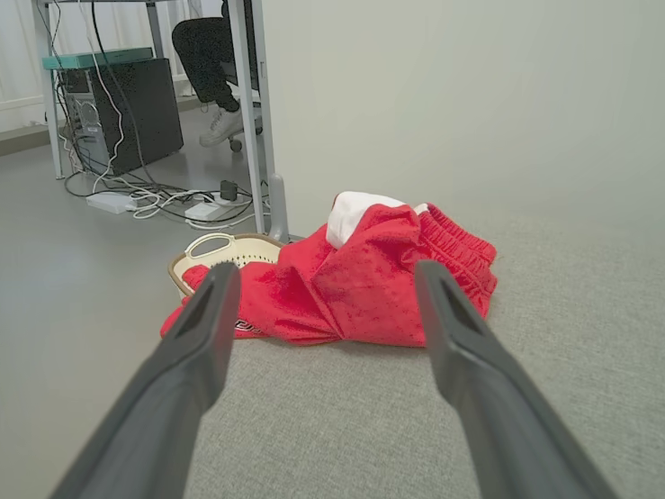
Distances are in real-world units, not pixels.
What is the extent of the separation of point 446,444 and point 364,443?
4.6 centimetres

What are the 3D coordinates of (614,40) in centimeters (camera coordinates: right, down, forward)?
(44.5, -33.0, 67.7)

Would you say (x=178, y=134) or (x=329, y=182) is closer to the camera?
(x=329, y=182)

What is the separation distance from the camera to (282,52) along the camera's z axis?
99.2cm

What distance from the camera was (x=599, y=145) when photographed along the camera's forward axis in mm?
748

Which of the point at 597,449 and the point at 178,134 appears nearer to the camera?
the point at 597,449

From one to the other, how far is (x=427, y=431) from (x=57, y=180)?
2428 mm

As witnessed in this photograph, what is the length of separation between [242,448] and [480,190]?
0.76 metres

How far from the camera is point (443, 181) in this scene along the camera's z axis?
36.36 inches

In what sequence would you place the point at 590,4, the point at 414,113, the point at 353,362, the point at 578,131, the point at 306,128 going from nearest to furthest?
1. the point at 353,362
2. the point at 590,4
3. the point at 578,131
4. the point at 414,113
5. the point at 306,128

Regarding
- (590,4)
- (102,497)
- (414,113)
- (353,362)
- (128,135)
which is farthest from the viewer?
(128,135)

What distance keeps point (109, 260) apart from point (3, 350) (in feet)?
1.44

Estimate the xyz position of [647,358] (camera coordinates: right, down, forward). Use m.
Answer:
(0.209, 0.073, 0.287)

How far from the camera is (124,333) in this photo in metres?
1.13

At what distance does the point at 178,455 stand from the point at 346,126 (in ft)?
3.17

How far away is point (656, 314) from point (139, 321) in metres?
1.13

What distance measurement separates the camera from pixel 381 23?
0.85 metres

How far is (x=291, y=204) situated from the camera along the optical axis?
1168 millimetres

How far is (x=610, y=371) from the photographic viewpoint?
27.9 cm

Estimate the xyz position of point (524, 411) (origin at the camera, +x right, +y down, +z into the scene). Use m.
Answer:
(0.028, 0.023, 0.063)

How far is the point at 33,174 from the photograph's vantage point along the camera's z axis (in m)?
2.31

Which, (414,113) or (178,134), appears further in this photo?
(178,134)

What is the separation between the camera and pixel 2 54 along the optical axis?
2.56m
